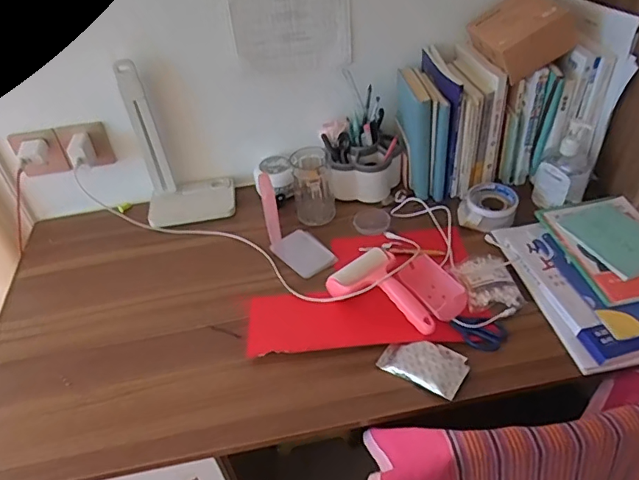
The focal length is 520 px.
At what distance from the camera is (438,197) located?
3.305 feet

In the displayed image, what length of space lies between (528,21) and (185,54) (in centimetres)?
59.4

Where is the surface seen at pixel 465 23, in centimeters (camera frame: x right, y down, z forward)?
(26.6, -39.4, 93.9)

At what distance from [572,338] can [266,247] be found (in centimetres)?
51.9

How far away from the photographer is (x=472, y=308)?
0.790 meters

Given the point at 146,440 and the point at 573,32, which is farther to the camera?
the point at 573,32

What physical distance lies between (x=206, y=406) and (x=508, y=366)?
422 mm

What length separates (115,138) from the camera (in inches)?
39.53

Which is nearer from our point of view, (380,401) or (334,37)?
(380,401)

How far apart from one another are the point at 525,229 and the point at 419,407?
15.62 inches

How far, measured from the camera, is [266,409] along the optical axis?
714 millimetres

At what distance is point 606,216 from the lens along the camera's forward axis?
854 millimetres

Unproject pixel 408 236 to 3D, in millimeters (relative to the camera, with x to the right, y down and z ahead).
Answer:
(165, -6, 953)

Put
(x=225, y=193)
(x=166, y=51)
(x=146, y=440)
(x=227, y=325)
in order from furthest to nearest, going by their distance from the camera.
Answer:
(x=225, y=193) > (x=166, y=51) > (x=227, y=325) > (x=146, y=440)

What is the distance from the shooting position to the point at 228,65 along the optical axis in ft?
3.104

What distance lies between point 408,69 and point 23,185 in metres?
0.797

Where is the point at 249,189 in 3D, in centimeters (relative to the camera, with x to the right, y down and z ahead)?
(-14.3, -10.3, 106.0)

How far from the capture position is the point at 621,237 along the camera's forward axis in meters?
0.819

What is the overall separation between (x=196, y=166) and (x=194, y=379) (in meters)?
0.495

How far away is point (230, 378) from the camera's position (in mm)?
733

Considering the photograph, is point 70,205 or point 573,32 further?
point 70,205

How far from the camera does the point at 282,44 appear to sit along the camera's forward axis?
36.95 inches

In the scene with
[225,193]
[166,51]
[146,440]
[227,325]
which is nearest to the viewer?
[146,440]
